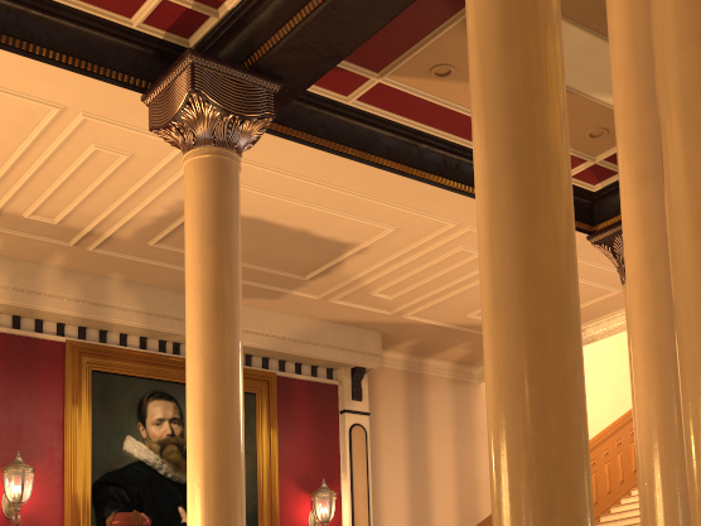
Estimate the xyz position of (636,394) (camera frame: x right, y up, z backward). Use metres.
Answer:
(1.14, -0.51, -4.34)

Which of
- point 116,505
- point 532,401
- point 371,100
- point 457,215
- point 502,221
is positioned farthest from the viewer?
point 116,505

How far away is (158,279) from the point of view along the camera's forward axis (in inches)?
462

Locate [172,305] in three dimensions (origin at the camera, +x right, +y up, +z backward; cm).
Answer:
(-191, -47, -1198)

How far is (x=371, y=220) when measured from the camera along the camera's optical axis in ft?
34.7

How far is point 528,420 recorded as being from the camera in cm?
364

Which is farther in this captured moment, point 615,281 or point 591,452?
point 591,452

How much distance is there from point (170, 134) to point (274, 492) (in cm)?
598

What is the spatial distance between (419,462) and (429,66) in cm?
726

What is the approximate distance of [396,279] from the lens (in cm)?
1197

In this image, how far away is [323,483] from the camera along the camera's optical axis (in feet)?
41.1

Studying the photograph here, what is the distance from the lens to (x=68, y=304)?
445 inches

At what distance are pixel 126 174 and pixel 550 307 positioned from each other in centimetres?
639

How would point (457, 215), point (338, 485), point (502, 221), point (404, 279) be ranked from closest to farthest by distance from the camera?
1. point (502, 221)
2. point (457, 215)
3. point (404, 279)
4. point (338, 485)

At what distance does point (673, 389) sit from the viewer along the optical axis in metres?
4.19

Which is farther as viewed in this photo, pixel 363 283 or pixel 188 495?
pixel 363 283

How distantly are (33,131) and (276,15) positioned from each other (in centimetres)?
264

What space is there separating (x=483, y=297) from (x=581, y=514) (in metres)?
0.86

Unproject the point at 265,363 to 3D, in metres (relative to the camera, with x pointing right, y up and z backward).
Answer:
(-1.00, -1.17, -12.95)

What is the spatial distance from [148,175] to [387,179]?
2.01m

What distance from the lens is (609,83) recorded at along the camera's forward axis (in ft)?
27.1

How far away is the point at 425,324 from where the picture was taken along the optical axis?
528 inches

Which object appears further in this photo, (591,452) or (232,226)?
(591,452)
